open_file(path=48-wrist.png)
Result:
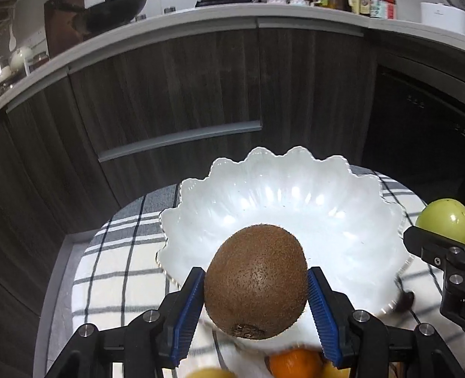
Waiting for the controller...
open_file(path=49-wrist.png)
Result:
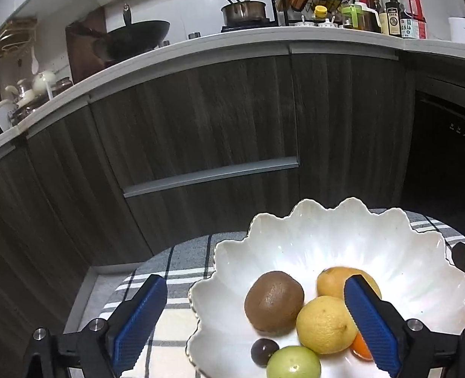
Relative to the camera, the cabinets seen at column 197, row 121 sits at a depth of 63.6 centimetres.
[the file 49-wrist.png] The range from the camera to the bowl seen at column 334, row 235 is 27.2 centimetres.
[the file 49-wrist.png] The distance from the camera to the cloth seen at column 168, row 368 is 19.1 centimetres.
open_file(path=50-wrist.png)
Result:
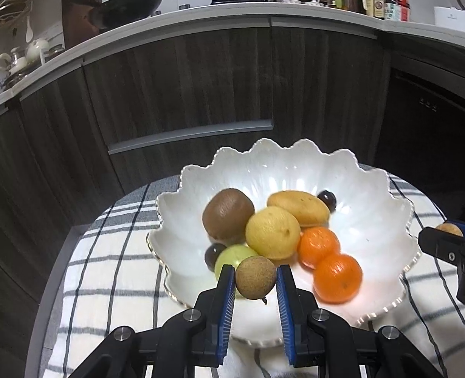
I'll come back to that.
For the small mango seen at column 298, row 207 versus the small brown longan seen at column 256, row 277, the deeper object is the small mango.
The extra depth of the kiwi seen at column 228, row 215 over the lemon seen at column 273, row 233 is 4.0 centimetres.
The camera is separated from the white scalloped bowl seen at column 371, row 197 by 25.9 centimetres.
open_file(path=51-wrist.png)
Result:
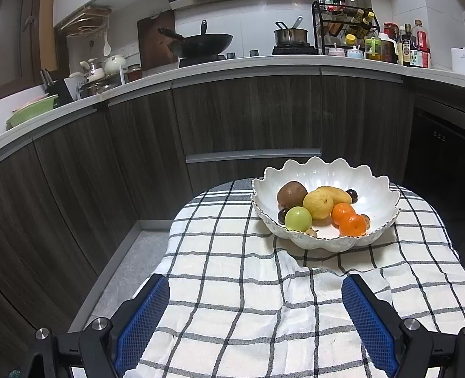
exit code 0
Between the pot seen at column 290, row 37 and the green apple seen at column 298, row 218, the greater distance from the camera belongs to the pot.
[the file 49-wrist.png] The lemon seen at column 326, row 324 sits 15.1 centimetres from the camera.
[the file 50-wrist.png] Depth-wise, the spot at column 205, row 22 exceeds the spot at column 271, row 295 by 32.6 centimetres.
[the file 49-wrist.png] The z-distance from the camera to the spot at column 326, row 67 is 54.7 centimetres.
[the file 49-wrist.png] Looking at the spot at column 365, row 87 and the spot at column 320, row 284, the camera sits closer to the spot at column 320, row 284.
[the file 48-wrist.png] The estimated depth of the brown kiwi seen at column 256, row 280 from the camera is 9.4 centimetres.
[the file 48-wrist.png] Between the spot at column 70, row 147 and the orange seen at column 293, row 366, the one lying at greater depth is the spot at column 70, row 147.
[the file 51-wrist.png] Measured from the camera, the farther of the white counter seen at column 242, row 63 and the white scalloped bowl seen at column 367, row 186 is the white counter.
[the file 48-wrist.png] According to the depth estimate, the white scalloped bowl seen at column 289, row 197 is 34.3 centimetres from the camera.
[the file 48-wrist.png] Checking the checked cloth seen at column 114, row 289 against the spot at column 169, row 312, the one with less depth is the spot at column 169, row 312.
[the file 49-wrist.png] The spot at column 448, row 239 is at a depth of 24.1 centimetres.
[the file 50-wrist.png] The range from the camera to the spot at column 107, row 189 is 85.5 centimetres.
